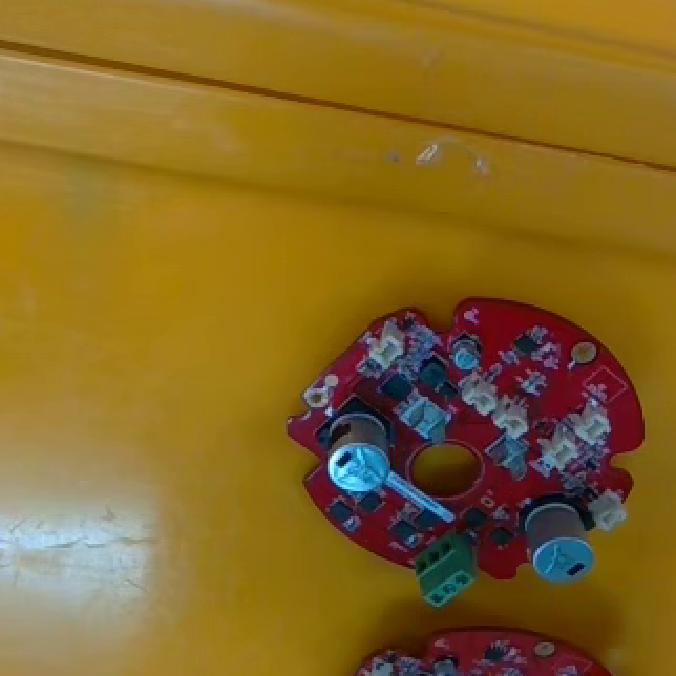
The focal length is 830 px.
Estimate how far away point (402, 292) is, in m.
0.22
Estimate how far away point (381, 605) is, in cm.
25.6
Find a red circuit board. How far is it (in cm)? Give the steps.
Location: (548, 376)
Opposite edges: (304, 413), (616, 454)
Apparent size = √((616 - 304)² + (454 - 413)²) = 315 px
Physical size ≈ 8.5 cm
Distance from the camera = focal length · physical size / apparent size = 830 · 8.5 / 315 = 22.4 cm
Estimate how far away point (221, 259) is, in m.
0.21
